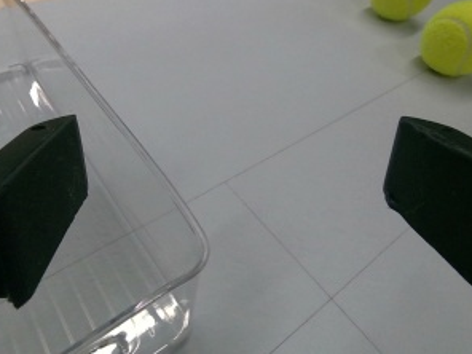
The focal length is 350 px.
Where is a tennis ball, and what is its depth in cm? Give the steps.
Position in the image: (466, 32)
Opposite edges: (465, 0), (465, 74)
Size in the image = 74 - 0 = 74 px
Physical size ≈ 6.3 cm
Depth = focal length × physical size / size in the image = 350 × 6.3 / 74 = 29.8 cm
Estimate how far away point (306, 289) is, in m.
0.180
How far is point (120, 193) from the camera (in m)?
0.207
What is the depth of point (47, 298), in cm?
16.4
